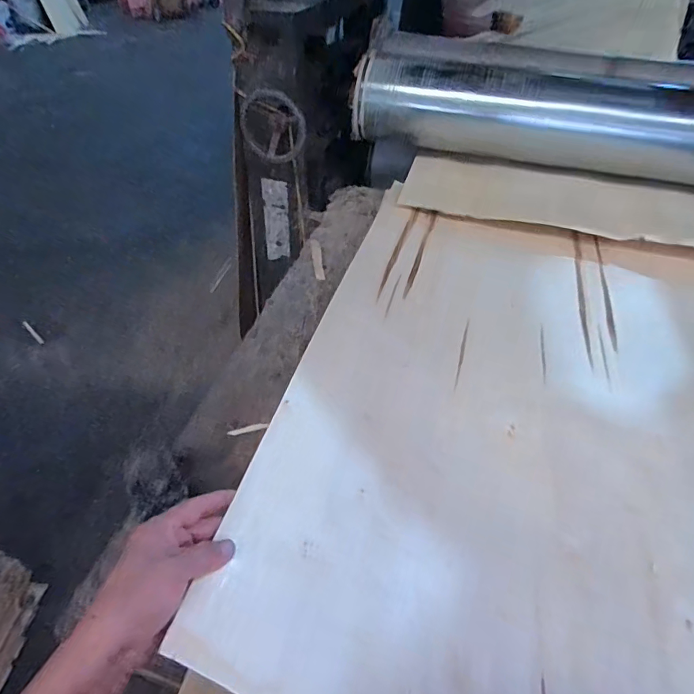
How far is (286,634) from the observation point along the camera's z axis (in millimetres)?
370

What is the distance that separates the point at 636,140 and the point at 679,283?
1.321 ft

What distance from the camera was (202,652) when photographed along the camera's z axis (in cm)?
31.9

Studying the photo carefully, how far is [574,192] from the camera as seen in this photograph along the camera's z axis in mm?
1167

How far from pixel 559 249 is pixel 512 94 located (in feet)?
1.325

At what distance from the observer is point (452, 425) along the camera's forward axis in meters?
0.686

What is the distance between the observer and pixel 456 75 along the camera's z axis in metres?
1.112

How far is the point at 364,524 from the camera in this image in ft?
1.637

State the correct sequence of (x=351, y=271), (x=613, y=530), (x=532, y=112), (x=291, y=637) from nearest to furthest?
(x=291, y=637) → (x=613, y=530) → (x=351, y=271) → (x=532, y=112)

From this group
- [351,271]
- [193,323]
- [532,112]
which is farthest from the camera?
[193,323]

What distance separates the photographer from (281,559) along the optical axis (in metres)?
0.407

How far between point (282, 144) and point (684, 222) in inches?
37.35

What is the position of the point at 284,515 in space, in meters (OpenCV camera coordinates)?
(-0.060, 0.162, 0.437)

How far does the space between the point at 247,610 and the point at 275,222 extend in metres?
1.094

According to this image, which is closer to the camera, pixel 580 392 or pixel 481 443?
pixel 481 443

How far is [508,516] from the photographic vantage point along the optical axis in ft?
1.944

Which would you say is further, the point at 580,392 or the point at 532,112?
the point at 532,112

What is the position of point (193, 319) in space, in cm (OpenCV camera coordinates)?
(-69.4, -12.6, 205.7)

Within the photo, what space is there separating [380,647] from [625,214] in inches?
43.23

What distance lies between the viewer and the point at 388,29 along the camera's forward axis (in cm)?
114.7

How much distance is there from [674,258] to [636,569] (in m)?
0.738

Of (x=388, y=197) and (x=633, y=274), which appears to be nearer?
(x=633, y=274)

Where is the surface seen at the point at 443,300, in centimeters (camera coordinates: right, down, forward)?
(19.4, -9.3, 91.3)
